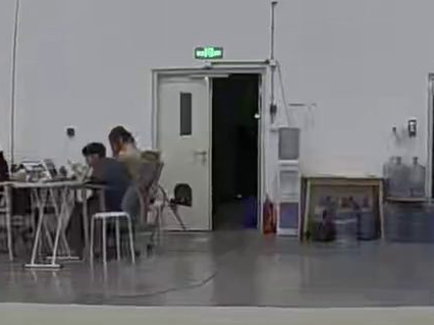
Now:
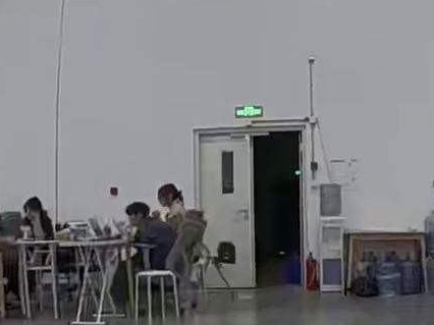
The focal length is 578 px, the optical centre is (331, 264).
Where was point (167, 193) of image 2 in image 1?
[117, 135]
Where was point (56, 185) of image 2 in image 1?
[12, 127]
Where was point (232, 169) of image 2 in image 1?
[191, 111]
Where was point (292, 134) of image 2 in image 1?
[252, 77]
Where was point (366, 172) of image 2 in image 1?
[325, 116]
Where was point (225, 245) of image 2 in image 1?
[182, 187]
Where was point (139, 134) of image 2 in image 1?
[97, 76]
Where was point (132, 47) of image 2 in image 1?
out of view
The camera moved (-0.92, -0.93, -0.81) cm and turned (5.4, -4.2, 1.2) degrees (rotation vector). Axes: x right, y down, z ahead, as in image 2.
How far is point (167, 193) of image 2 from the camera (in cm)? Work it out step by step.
Same point in image 1: (117, 135)
Lens distortion: too large to triangulate
Depth: about 583.7 cm
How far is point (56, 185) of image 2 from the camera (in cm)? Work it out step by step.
Same point in image 1: (12, 127)
Lens distortion: too large to triangulate
Depth: about 725.0 cm
